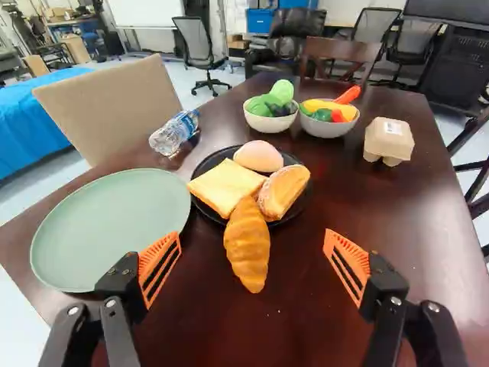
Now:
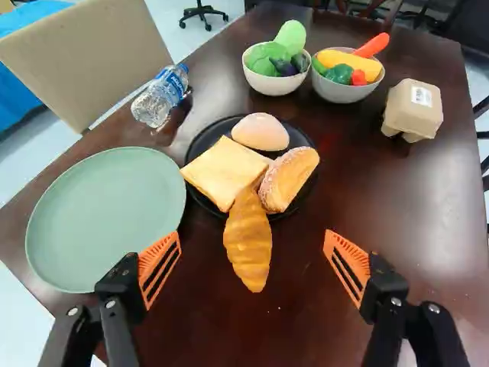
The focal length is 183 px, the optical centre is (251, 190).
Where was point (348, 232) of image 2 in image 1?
hidden
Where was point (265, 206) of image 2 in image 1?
[263, 212]
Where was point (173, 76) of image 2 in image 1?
[186, 117]
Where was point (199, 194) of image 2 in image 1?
[201, 204]
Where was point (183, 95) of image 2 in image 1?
[193, 132]
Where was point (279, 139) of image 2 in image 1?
[274, 161]
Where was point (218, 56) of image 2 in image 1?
[222, 109]
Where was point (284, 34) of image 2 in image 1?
[276, 89]
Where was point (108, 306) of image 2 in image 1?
on the gripper
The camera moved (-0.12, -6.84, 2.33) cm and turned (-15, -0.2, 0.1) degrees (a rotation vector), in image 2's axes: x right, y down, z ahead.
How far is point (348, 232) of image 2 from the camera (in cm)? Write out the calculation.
Same point in image 1: hidden, so can't triangulate
Depth ~ 29.6 cm
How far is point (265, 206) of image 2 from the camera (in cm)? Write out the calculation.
Same point in image 1: (263, 212)
Lens distortion: small
Without the rotation = (263, 212) rotated by (15, 0.2, -0.1) degrees = (264, 164)
Parallax in y = 164 - 206 = -42 px
Pixels from centre = 164 - 190 = -26 px
Depth = (focal length * move down - pixels from centre * move ahead) / parallax = (183 * (-6.84) - (-26) * 2.33) / (-42) = (-1251.72 - (-60.58)) / (-42) = -1191.14 / (-42) = 28.4 cm
